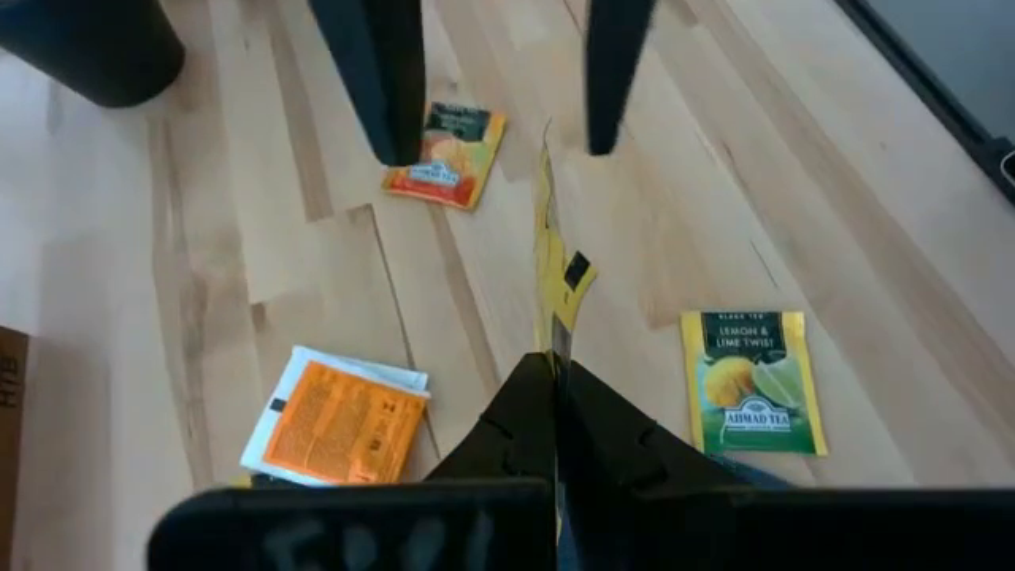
To crop the yellow packet seen at [755, 413] out of this picture while leaving the orange packet seen at [343, 433] in, which edge, right or left, should the crop come from?
right
If the yellow packet seen at [755, 413] tows the orange packet seen at [343, 433] behind it, which way is the pair heading in the image, right or left?
right
